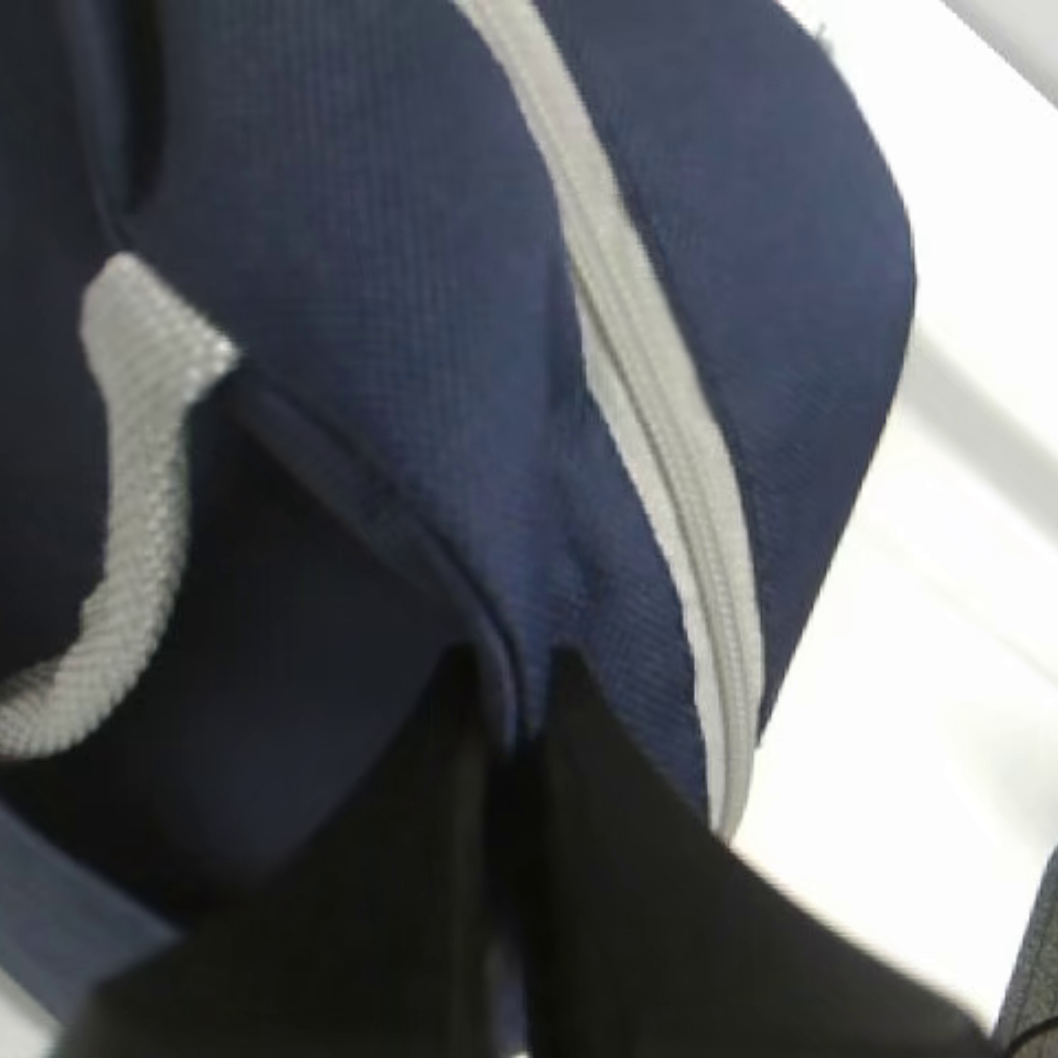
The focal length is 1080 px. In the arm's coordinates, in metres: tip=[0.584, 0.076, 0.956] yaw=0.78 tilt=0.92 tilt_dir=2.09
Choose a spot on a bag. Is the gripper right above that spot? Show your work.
Bag: at (338, 408)
Where the gripper would land: (255, 960)
Gap right in the image ~ -0.028 m, after correcting for the viewing angle (in raw pixels, the point is right of the landing spot)
Gap up in the image ~ 0.027 m
Image right, in the arm's axes = (cos(yaw), sin(yaw)) = (cos(0.78), sin(0.78)) = (0.711, 0.703)
Image up, in the arm's axes = (-sin(yaw), cos(yaw)) = (-0.703, 0.711)
Move = gap right * image right + gap up * image up = -0.028 * (0.711, 0.703) + 0.027 * (-0.703, 0.711) = (-0.039, 0.000) m
Goal = tip + move = (0.584, 0.076) + (-0.039, 0.000) = (0.545, 0.076) m
Distance to move = sqrt((-0.039)**2 + 0.000**2) = 0.039 m
Lined up (within 0.02 m)? 0.039 >= 0.02, so no
